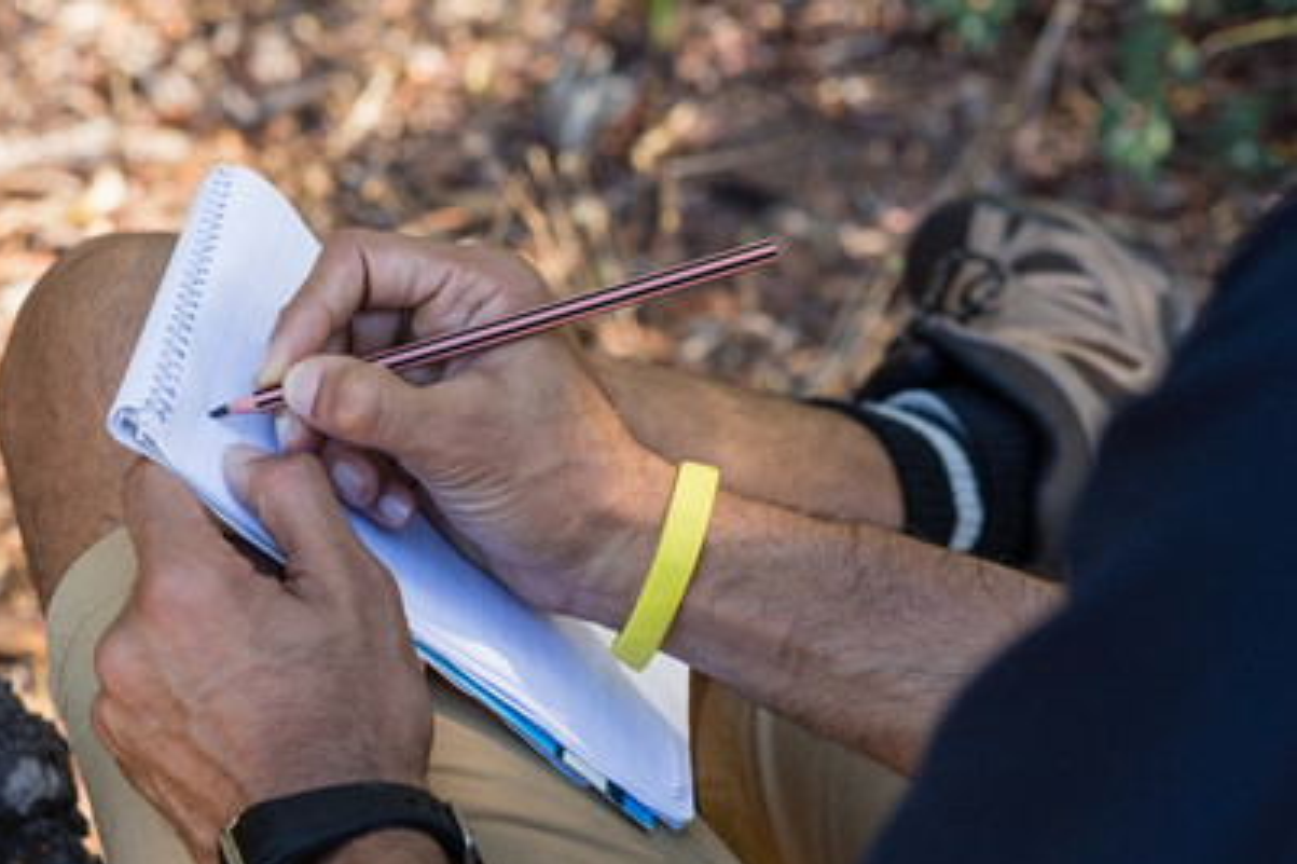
est. distance the yellow silicone wristband near x=671, y=564 to the pencil near x=535, y=318 (centimeters) = 8.2
the spiral notebook near x=422, y=561 z-depth (centimeters) = 83.9
line length the spiral notebook near x=422, y=561 to pixel x=66, y=383 (centimeters) = 12.4
measured depth of the yellow silicone wristband near x=671, y=564 (centimeters) = 85.1
